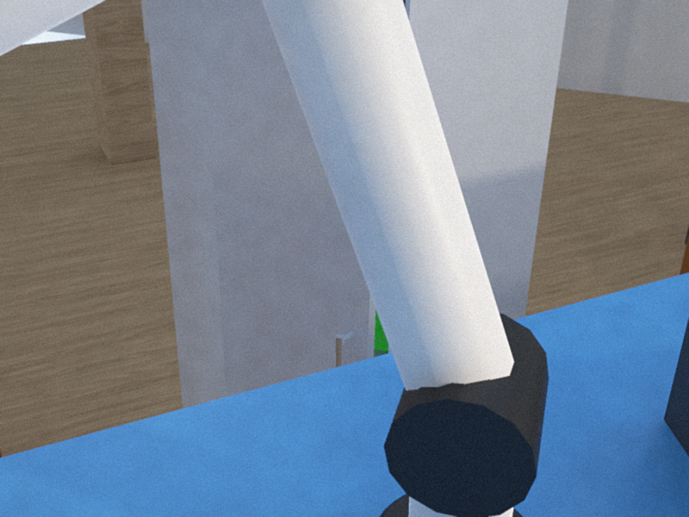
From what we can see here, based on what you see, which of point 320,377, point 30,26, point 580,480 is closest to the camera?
point 30,26

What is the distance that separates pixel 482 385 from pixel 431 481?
65 millimetres

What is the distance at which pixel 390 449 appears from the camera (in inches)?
19.90

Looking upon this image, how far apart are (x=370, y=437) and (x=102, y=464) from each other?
0.209 meters

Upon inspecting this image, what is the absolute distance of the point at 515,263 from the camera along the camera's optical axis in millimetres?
1828

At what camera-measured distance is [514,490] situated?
19.53 inches

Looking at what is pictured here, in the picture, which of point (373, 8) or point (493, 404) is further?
point (493, 404)

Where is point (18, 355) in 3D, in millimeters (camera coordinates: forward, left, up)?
(2254, 808, -240)

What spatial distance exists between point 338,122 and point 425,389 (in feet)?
0.513

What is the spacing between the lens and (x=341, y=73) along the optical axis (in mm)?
422

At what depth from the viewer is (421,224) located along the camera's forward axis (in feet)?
1.488

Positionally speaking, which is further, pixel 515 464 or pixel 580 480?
pixel 580 480

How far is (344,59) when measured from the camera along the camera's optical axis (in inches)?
16.49

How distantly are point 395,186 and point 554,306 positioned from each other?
2.125 m

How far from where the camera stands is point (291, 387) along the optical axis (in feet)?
2.564

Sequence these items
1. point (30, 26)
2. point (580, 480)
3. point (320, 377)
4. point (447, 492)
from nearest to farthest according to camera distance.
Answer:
point (30, 26) → point (447, 492) → point (580, 480) → point (320, 377)

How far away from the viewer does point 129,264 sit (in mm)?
2650

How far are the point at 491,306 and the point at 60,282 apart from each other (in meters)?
2.243

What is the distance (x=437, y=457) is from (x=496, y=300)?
1.376 m

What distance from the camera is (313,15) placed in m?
0.411

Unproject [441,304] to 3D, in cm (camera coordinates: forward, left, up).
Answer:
(47.1, -5.0, -2.4)

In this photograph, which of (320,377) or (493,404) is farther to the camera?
(320,377)

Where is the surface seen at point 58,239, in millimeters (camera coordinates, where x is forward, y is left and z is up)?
(2774, 873, 59)
